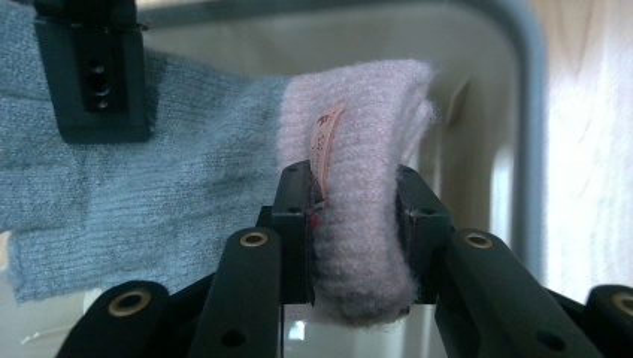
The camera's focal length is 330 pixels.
Question: hey which is further back, the grey knit at pixel (185, 172) or pixel (591, 167)
Reply in plain English.
Answer: That would be pixel (591, 167).

Question: At what distance from the camera does the pink cuff at pixel (359, 127) appear in inches? Reply in plain English.
Answer: Roughly 3.8 in.

Question: Can you tell me whether pixel (0, 190) or pixel (502, 118) is closer to the camera? Reply in plain English.
Answer: Pixel (0, 190) is nearer.

Question: Depth comparison between pixel (609, 214) and pixel (305, 309): which is farther? Reply in plain English.
Answer: Farther: pixel (609, 214)

Question: If you stretched a string from the grey knit at pixel (185, 172) straight to the pink cuff at pixel (359, 127), how long would it be in inches? Reply in plain English.
Answer: About 2.5 in, straight-line.

Question: Does pixel (158, 132) sit beyond the 8 in mark from the camera? Answer yes or no.
Answer: No.

